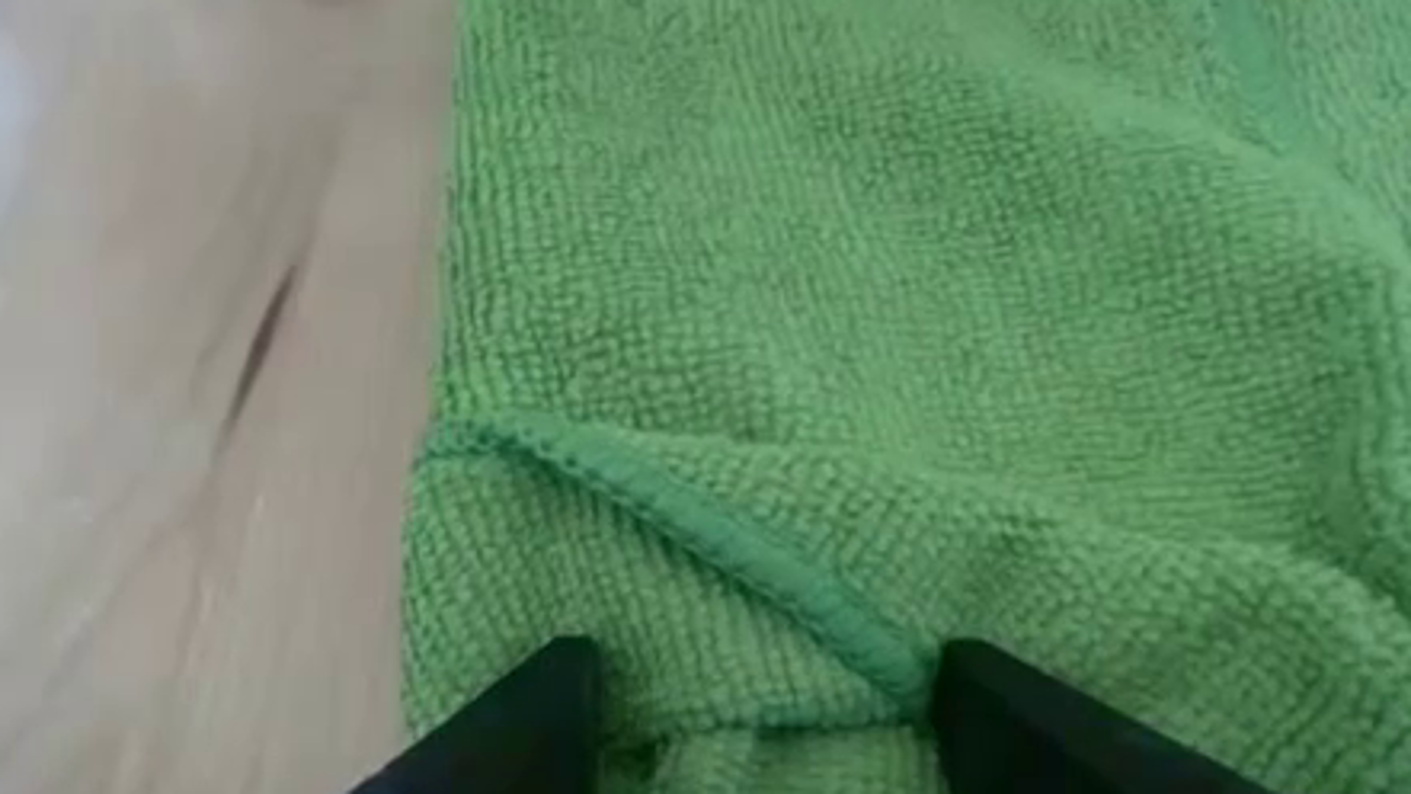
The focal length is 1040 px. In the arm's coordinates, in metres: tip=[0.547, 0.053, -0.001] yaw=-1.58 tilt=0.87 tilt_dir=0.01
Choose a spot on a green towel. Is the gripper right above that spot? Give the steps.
Green towel: at (1063, 305)
Going straight down, the gripper lands at: (754, 710)
Error right in the image ≈ 0.043 m
Error up in the image ≈ 0.054 m
Image right, in the arm's axes = (cos(yaw), sin(yaw)) = (cos(-1.58), sin(-1.58)) = (-0.009, -1.000)
Image up, in the arm's axes = (-sin(yaw), cos(yaw)) = (1.000, -0.009)
Move = error right × image right + error up × image up = 0.043 × (-0.009, -1.000) + 0.054 × (1.000, -0.009) = (0.054, -0.043) m
Target = tip + move = (0.547, 0.053) + (0.054, -0.043) = (0.601, 0.010) m
Distance to move = √(0.054² + (-0.043)²) = 0.069 m
Lined up (within 0.02 m)? 0.069 ≥ 0.02, so no
